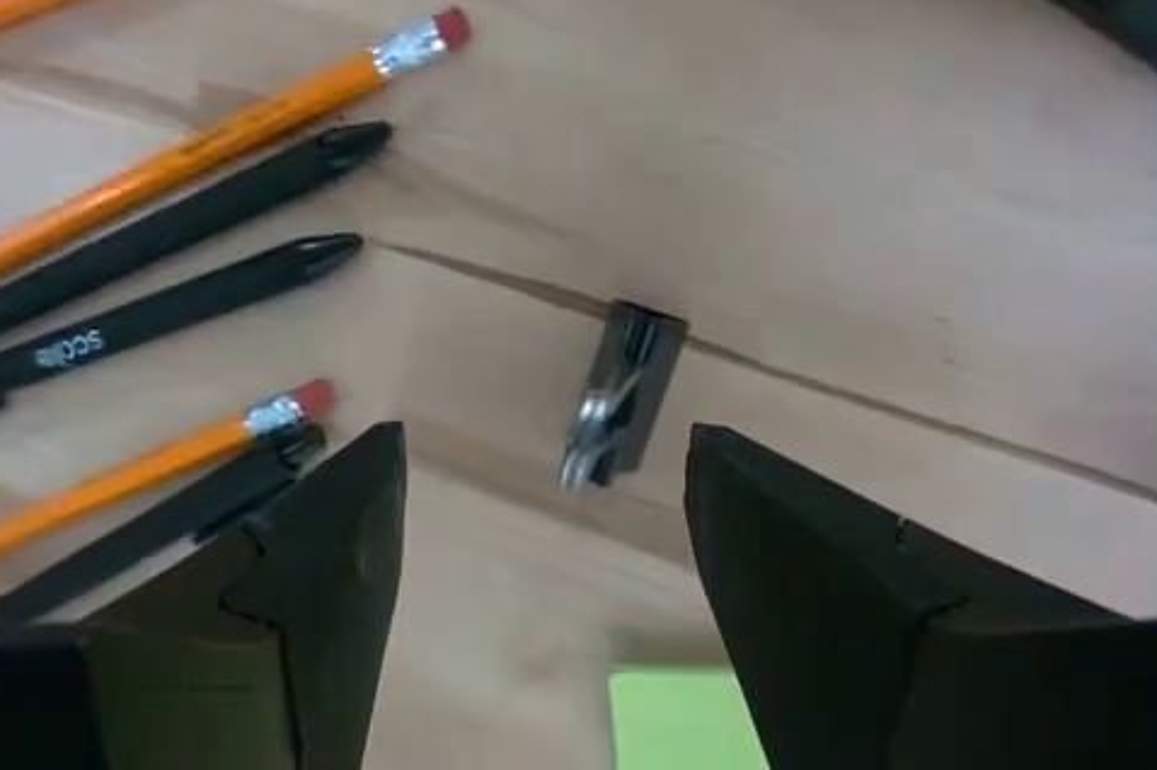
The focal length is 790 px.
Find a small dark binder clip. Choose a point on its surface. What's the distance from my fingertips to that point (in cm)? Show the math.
Where the fingertips would meet: at (561, 464), depth ≈ 10.9 cm
Small dark binder clip: at (616, 393), depth ≈ 15.4 cm
Ahead = object depth − fingertip depth = 15.4 − 10.9 = 4.5 cm
Right of the fingertips ≈ 1.5 cm
Down from the fingertips ≈ -0.6 cm
Total distance = √(ahead² + right² + down²) = √(4.5² + 1.5² + (-0.6)²) = 4.8 cm
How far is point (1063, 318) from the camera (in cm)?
14.2
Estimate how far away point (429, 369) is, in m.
0.170
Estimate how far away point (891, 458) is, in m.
0.152
